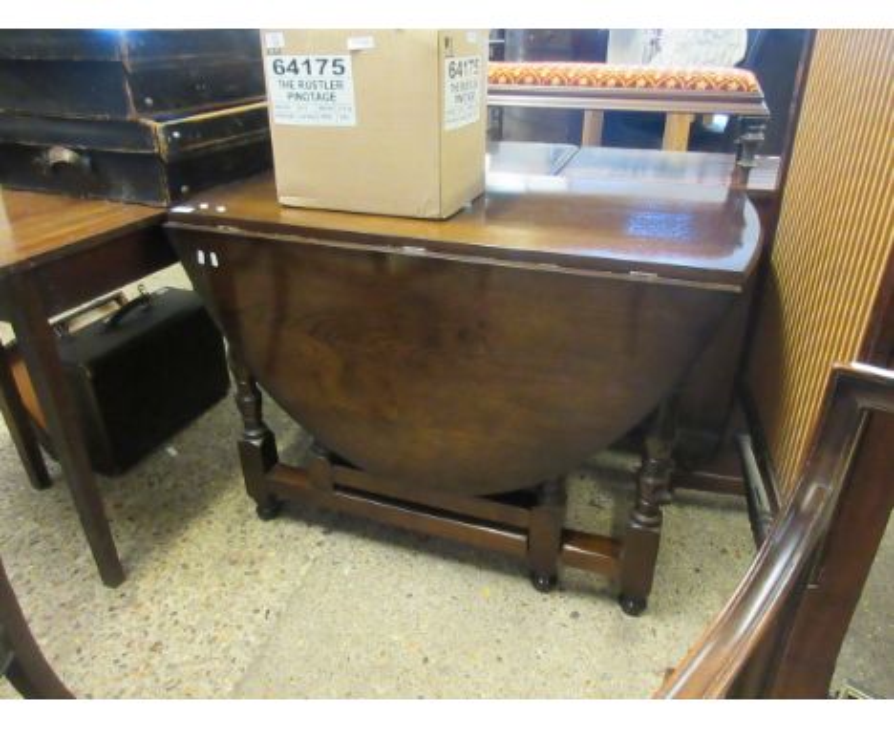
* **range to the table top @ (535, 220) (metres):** 1.53
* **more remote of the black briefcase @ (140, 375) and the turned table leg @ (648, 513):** black briefcase
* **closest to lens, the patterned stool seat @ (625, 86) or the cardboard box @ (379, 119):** cardboard box
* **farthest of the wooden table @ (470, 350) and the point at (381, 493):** point at (381, 493)
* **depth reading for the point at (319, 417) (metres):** 1.74
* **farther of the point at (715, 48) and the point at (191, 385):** point at (715, 48)
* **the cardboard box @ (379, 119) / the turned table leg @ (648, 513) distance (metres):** 0.84
